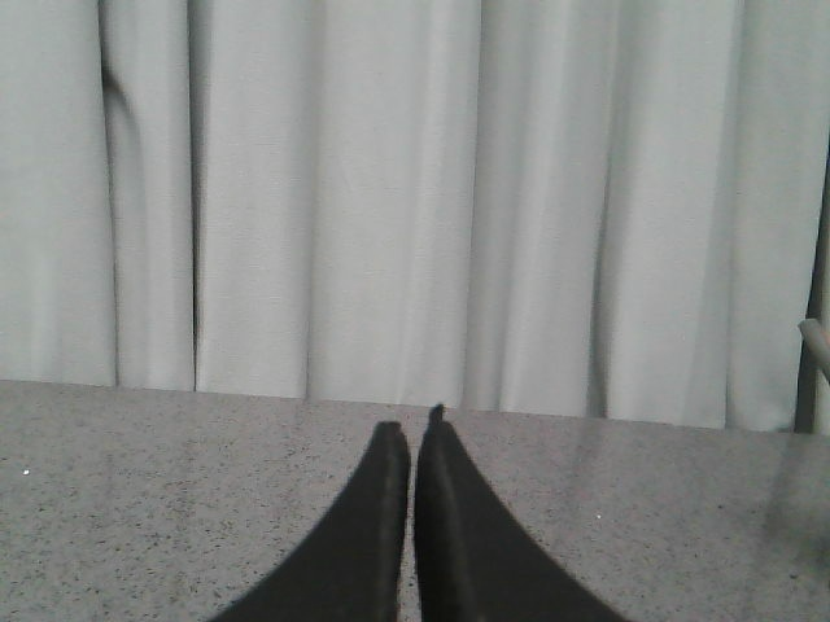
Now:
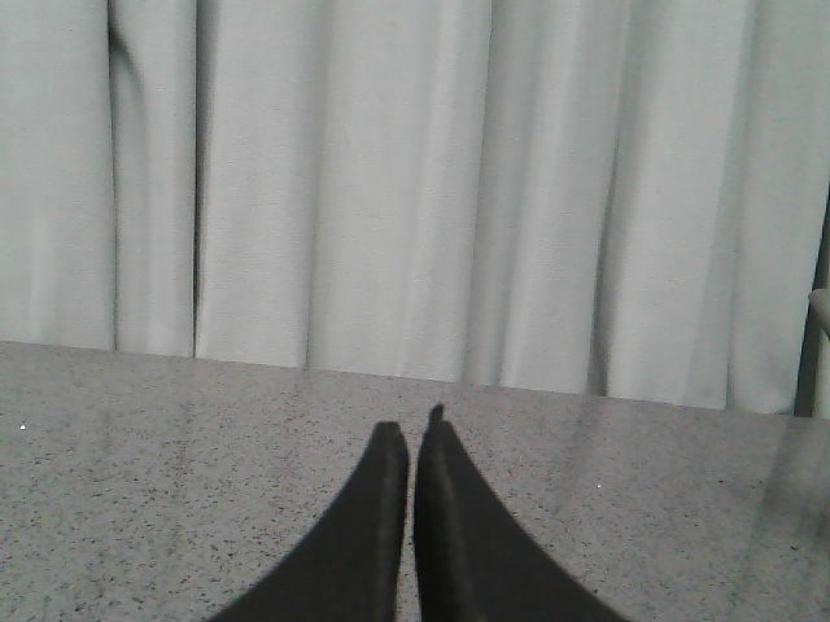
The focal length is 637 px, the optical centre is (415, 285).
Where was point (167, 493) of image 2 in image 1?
[170, 537]
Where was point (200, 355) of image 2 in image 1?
[200, 389]
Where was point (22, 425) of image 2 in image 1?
[26, 470]
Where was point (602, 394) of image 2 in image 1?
[602, 416]
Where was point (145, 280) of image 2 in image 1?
[145, 316]
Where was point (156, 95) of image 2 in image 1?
[152, 134]
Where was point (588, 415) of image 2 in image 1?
[587, 439]
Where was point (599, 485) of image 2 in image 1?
[599, 515]
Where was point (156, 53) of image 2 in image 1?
[151, 94]
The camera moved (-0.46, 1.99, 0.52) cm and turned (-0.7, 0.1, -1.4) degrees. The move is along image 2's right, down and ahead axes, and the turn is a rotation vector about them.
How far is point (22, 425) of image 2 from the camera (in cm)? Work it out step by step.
In image 1: (26, 470)
Lens distortion: small
With the camera's turn undone = (26, 470) rotated by (0.7, -0.1, 1.4) degrees = (21, 452)
Shift in y = 452 - 425 = 27 px
Pixels from centre = 452 - 285 = 167 px
Depth = (focal length * move down - pixels from centre * move ahead) / shift = (637 * 1.99 - 167 * 0.52) / 27 = (1267.63 - 86.84) / 27 = 1180.79 / 27 = 43.7 cm
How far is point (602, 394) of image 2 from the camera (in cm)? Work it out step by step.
In image 1: (602, 416)
Lens distortion: small
With the camera's turn undone = (602, 416) rotated by (0.7, -0.1, 1.4) degrees = (597, 412)
Shift in y = 412 - 394 = 18 px
Pixels from centre = 412 - 285 = 127 px
Depth = (focal length * move down - pixels from centre * move ahead) / shift = (637 * 1.99 - 127 * 0.52) / 18 = (1267.63 - 66.04) / 18 = 1201.59 / 18 = 66.8 cm
